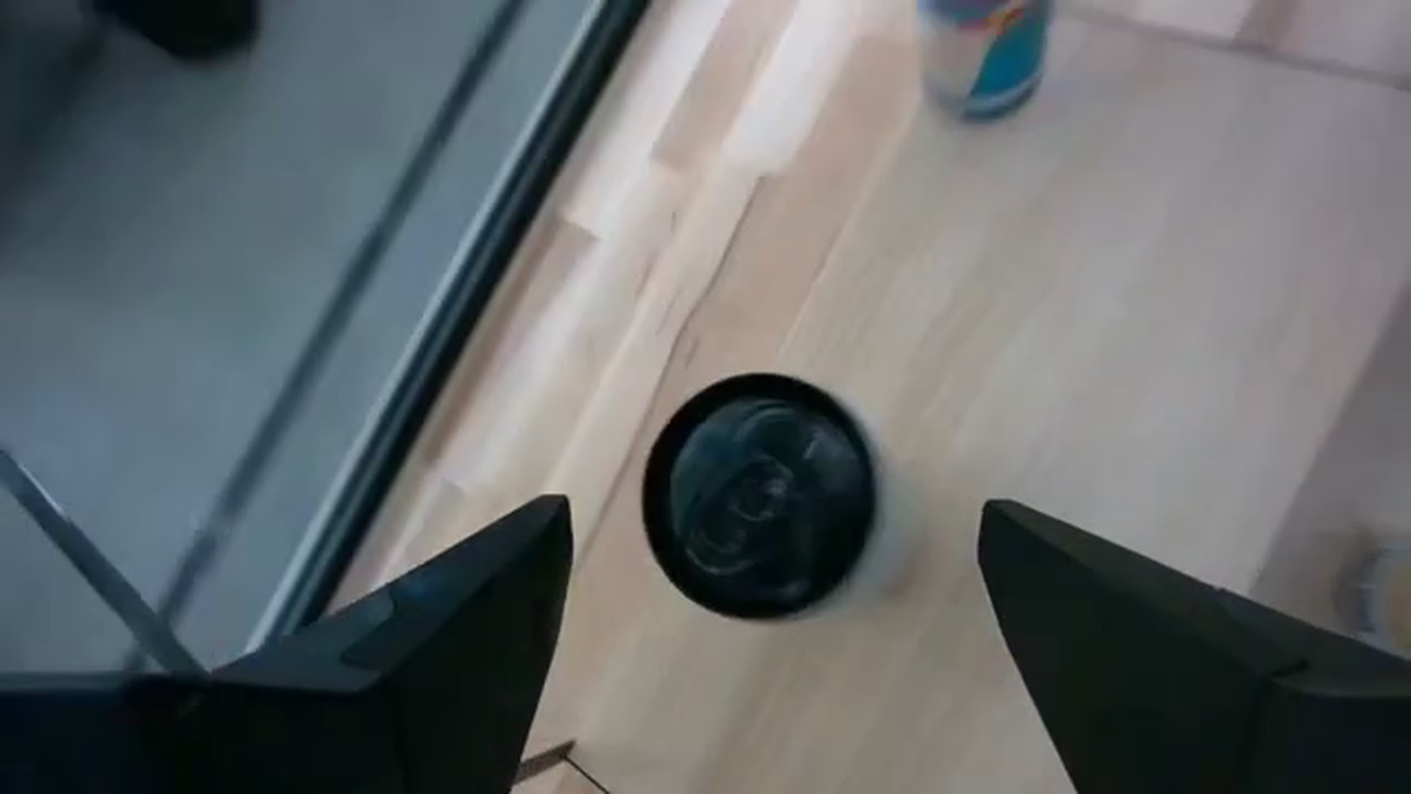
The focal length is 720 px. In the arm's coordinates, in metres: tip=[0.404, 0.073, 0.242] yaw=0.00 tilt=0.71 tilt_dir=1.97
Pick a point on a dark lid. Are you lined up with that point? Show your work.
Dark lid: pixel (761, 484)
Where the gripper would land if it went straight down: (828, 553)
Gap right in the image ~ -0.014 m
Gap up in the image ~ 0.015 m
Image right, in the arm's axes = (cos(yaw), sin(yaw)) = (cos(0.00), sin(0.00)) = (1.000, 0.000)
Image up, in the arm's axes = (-sin(yaw), cos(yaw)) = (0.000, 1.000)
Move = gap right * image right + gap up * image up = -0.014 * (1.000, 0.000) + 0.015 * (0.000, 1.000) = (-0.014, 0.015) m
Goal = tip + move = (0.404, 0.073) + (-0.014, 0.015) = (0.390, 0.088) m
Length of the move = sqrt((-0.014)**2 + 0.015**2) = 0.021 m
Lined up (within 0.02 m)? 0.021 >= 0.02, so no
